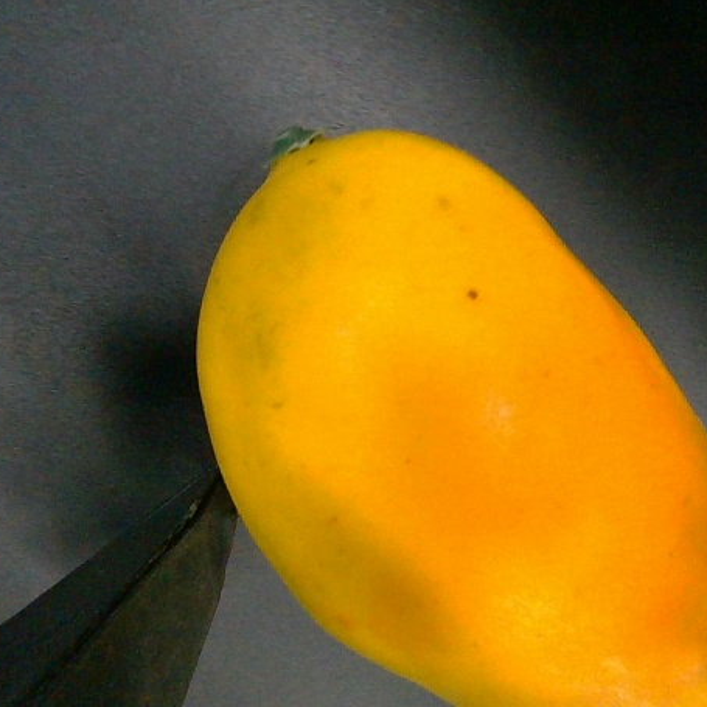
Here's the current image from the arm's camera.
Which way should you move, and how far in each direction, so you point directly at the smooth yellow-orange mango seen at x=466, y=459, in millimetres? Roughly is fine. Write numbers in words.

left three millimetres; up twenty-four millimetres

